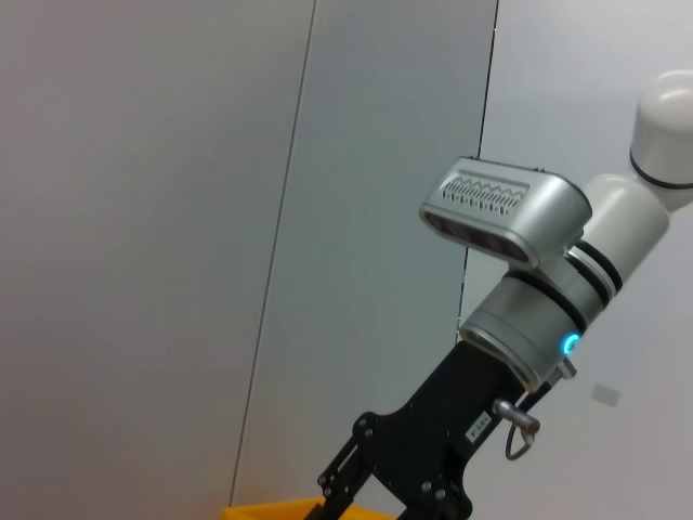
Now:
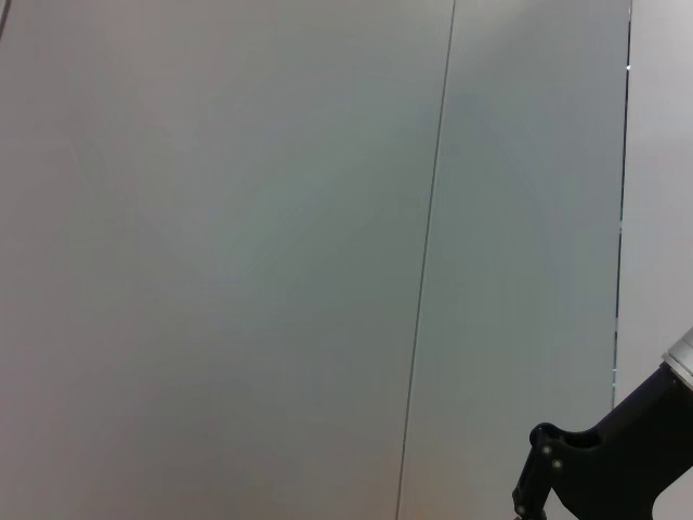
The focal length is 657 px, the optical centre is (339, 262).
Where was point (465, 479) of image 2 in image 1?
[310, 425]
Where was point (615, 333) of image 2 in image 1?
[462, 284]
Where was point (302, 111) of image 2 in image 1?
[149, 23]
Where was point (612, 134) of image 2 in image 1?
[474, 90]
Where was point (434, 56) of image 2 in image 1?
out of view
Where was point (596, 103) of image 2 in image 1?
[462, 56]
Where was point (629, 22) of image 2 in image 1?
out of view
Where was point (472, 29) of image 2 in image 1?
out of view
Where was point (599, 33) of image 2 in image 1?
out of view
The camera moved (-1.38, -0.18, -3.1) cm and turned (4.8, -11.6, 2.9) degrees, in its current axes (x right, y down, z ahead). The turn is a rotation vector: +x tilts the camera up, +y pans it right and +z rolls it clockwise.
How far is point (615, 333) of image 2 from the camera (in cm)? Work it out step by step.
Match in image 1: (462, 284)
Lens distortion: small
Corrected for the turn = (462, 284) rotated by (-4.8, 11.6, -2.9) degrees = (611, 332)
Disparity in x = 611 − 615 = -4 px, too small to triangulate
Depth by eye ≈ 90.6 cm
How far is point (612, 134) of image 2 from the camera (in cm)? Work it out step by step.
Match in image 1: (474, 90)
Lens distortion: small
Corrected for the turn = (474, 90) rotated by (-4.8, 11.6, -2.9) degrees = (608, 129)
Disparity in y = 129 − 134 = -5 px, too small to triangulate
Depth by eye ≈ 94.1 cm
